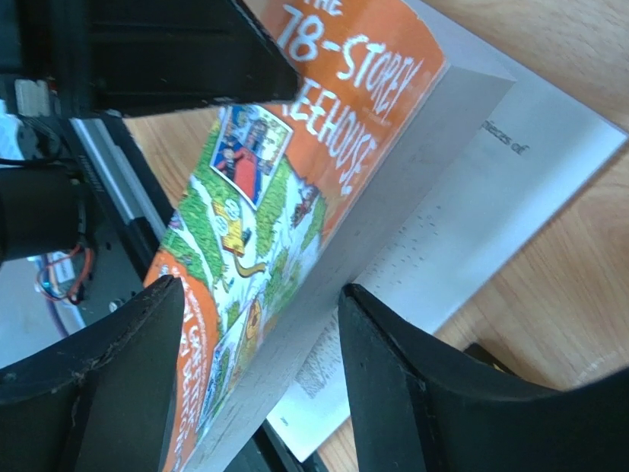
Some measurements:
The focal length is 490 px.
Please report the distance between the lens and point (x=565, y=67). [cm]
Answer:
15.8 centimeters
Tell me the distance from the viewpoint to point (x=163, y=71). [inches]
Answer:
6.0 inches
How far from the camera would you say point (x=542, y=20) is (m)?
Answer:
0.160 meters
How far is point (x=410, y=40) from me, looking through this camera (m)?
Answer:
0.139 meters
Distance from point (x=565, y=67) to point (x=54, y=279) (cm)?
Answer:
37.2 centimeters
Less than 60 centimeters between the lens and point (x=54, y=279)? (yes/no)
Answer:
yes
